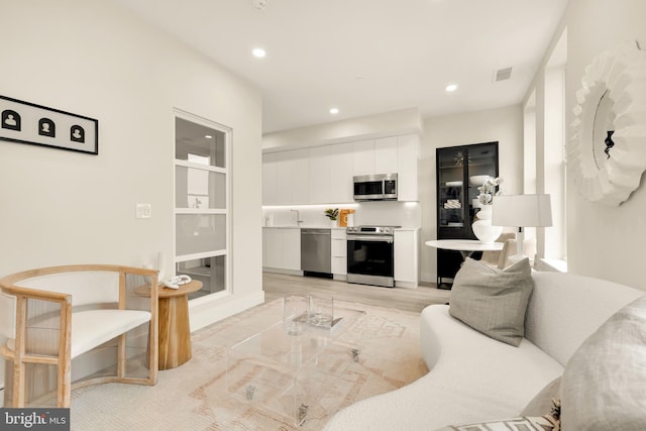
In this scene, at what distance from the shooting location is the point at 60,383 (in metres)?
1.44

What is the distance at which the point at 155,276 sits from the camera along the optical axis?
201 centimetres

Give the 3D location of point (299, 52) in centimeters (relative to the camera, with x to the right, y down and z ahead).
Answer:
(-25, -173, 309)

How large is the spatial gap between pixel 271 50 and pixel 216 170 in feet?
4.59

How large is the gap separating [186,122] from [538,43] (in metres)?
3.65

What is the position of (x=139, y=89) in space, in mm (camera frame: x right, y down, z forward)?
(-1571, -1082, 2490)

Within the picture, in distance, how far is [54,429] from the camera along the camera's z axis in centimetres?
148

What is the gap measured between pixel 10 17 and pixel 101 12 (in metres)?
0.61

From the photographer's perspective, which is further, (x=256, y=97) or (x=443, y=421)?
(x=256, y=97)

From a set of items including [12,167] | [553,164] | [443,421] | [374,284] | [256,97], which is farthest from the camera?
[374,284]

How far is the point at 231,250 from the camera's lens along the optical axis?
3.41m

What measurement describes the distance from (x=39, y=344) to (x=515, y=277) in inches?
103

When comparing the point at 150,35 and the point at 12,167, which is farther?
the point at 150,35

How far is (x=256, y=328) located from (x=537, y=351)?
7.65ft

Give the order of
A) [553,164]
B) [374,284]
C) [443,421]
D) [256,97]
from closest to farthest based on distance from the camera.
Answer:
1. [443,421]
2. [553,164]
3. [256,97]
4. [374,284]

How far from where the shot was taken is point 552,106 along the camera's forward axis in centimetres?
299

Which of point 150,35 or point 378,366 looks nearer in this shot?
point 378,366

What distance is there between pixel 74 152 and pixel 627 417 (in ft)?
9.51

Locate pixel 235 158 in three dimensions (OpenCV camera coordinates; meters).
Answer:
(-1.04, -0.67, 3.45)

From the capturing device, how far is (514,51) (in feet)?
10.0

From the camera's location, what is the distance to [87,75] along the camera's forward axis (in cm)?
215

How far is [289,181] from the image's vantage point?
5918 millimetres

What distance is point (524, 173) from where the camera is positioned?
4340 mm
